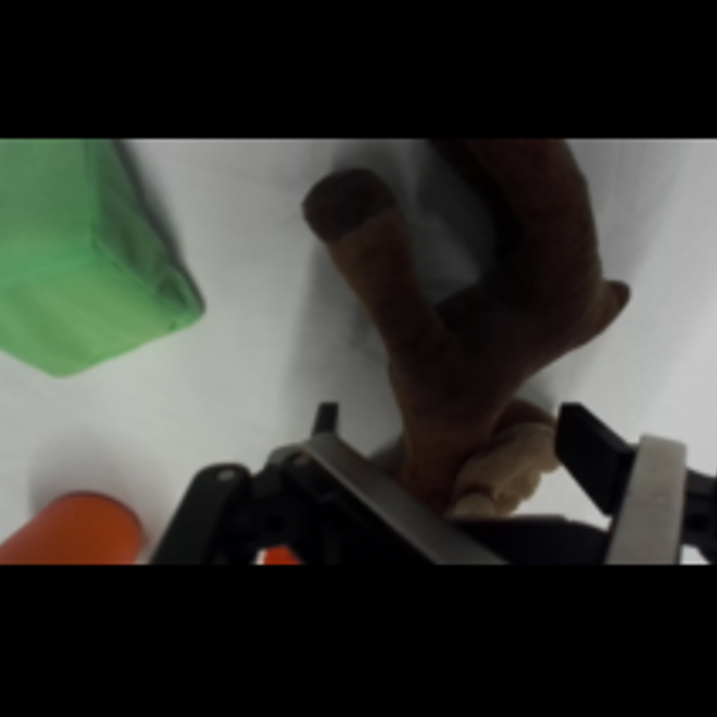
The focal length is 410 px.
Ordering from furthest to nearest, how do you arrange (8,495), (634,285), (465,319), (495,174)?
1. (8,495)
2. (634,285)
3. (465,319)
4. (495,174)

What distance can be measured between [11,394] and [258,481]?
18.0 cm

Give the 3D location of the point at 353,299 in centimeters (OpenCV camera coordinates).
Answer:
(-0.2, -2.9, 19.9)

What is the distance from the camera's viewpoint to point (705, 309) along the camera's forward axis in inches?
8.30

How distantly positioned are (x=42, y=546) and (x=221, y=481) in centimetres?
16.2

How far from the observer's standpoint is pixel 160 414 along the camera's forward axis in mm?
216

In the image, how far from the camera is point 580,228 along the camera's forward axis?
14.8cm

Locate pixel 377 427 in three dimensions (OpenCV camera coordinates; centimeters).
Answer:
(1.0, 3.8, 22.4)

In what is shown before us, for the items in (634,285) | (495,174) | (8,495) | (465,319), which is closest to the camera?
(495,174)

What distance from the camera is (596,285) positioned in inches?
6.30

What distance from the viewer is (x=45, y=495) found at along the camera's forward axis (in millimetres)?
231

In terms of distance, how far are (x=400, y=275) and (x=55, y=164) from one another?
0.13m

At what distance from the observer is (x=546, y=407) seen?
0.23 metres

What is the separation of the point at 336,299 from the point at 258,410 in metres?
0.07

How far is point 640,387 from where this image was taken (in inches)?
8.87

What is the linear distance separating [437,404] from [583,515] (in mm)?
161

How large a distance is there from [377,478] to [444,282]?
129mm

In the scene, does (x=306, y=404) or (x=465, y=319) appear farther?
(x=306, y=404)

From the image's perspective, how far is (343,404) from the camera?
21.9 cm

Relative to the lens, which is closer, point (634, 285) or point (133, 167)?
point (133, 167)

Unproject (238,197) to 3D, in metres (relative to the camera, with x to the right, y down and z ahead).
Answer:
(-0.053, -0.071, 0.181)

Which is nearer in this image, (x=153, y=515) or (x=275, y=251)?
(x=275, y=251)

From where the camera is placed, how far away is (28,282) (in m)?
0.15
